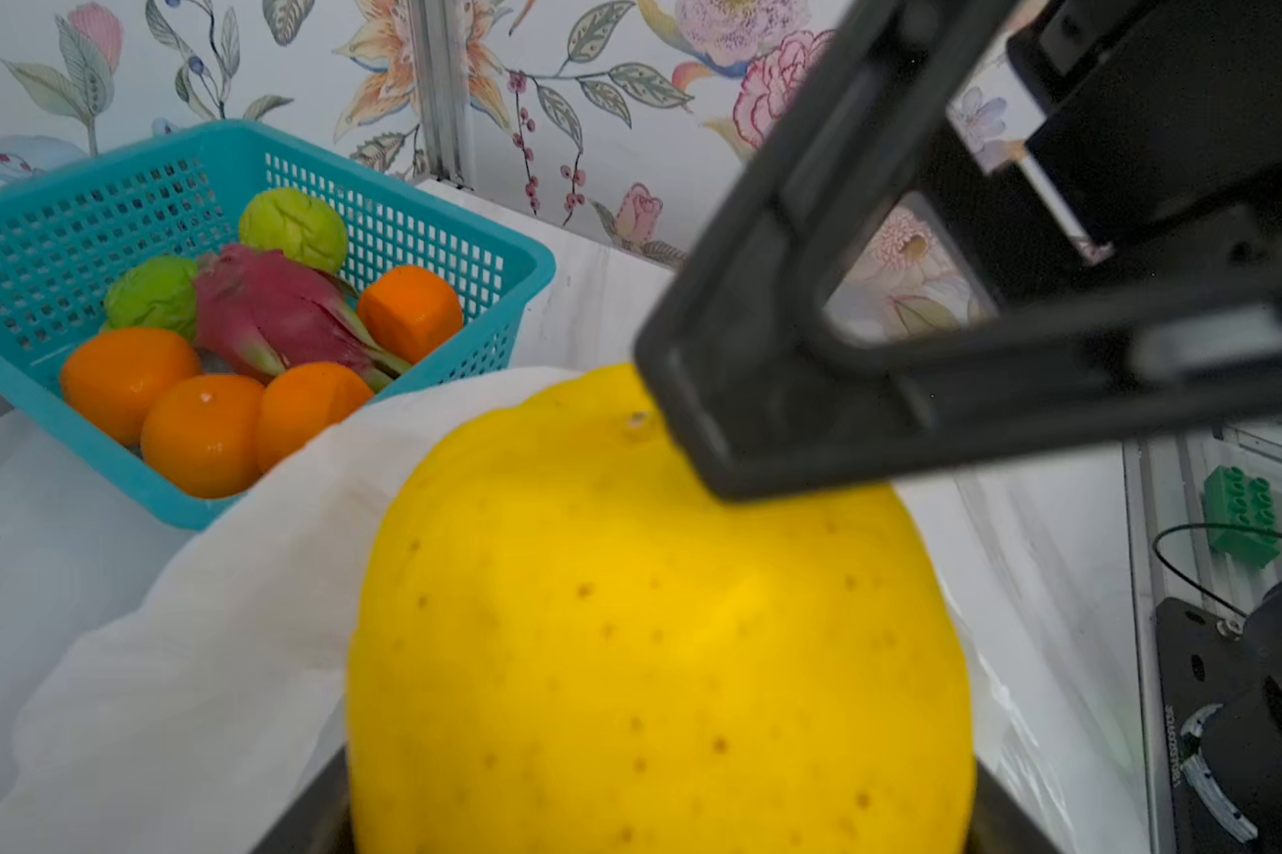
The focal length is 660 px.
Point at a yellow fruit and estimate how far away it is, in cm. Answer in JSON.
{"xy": [659, 683], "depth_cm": 5.3}
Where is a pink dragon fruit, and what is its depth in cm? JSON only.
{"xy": [274, 319], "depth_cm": 41.4}
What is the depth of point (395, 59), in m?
0.696
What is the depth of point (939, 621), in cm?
6.7
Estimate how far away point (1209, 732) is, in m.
0.333
